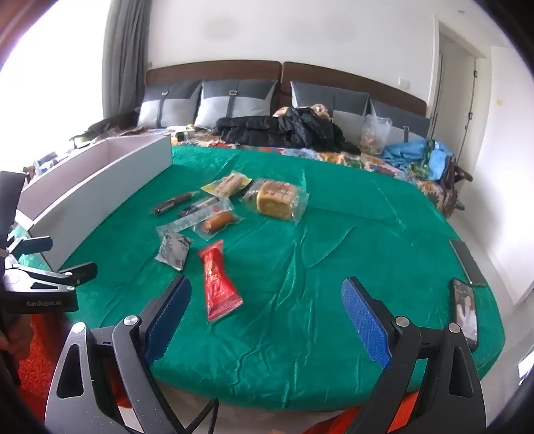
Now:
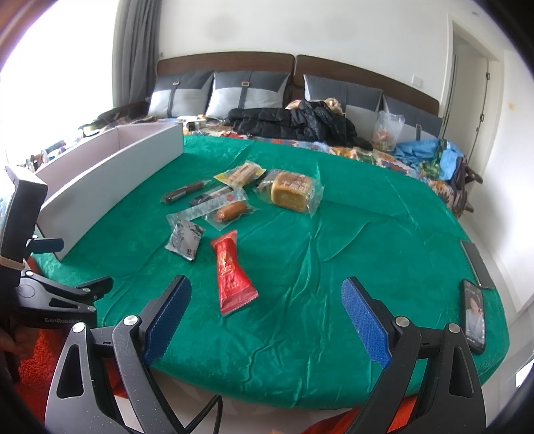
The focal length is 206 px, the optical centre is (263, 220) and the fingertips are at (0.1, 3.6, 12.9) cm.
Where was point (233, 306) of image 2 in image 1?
[219, 313]
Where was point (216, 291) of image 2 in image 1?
[204, 299]
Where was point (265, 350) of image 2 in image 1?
[252, 354]
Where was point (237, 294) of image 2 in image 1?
[223, 302]
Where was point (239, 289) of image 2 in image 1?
[224, 297]
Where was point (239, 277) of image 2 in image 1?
[224, 286]
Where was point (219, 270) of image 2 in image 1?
[206, 279]
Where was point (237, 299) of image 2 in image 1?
[223, 307]
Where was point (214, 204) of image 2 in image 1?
[201, 215]
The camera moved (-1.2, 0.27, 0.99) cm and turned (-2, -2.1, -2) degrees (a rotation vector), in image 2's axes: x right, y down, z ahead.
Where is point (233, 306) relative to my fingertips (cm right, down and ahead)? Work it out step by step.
Match in image 1: (219, 313)
Lens distortion: small
Corrected for the turn = (219, 313) rotated by (2, 2.1, 2) degrees = (224, 302)
Disparity in x = 224 - 233 = -9 px, too small to triangulate
Estimated depth: about 20.1 cm
Right of the camera: about -3.2 cm
Down from the camera: about 9.0 cm
Offset = (right, down, depth) - fingertips = (-3.2, 9.0, 20.1) - (0.1, 3.6, 12.9) = (-3.3, 5.4, 7.2) cm
Is that point where the fingertips would close? no
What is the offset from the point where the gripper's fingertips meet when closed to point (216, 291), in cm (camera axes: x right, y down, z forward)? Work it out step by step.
Match in image 1: (204, 299)
Lens distortion: small
Corrected for the turn = (204, 299) rotated by (2, 2.1, 2) degrees = (210, 288)
Disparity in x = 210 - 216 = -6 px, too small to triangulate
Estimated depth: about 24.3 cm
Right of the camera: about -5.9 cm
Down from the camera: about 8.9 cm
Offset = (right, down, depth) - fingertips = (-5.9, 8.9, 24.3) - (0.1, 3.6, 12.9) = (-6.0, 5.3, 11.4) cm
Is that point where the fingertips would close? no
